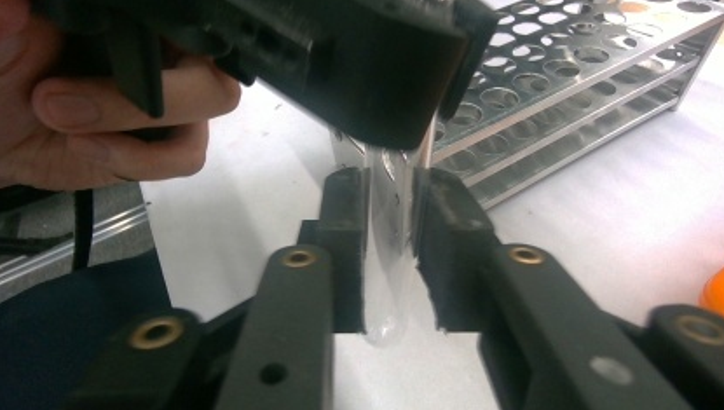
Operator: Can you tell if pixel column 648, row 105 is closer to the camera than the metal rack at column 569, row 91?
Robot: no
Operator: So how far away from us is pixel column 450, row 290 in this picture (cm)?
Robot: Roughly 7.9 centimetres from the viewpoint.
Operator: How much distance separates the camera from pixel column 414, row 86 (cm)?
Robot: Its depth is about 6.4 centimetres.
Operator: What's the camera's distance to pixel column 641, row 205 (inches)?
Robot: It's 9.1 inches away.
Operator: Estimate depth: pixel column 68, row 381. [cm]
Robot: The camera is 24.1 centimetres from pixel column 68, row 381.
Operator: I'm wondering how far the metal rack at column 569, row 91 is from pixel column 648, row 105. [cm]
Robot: approx 12.0 centimetres
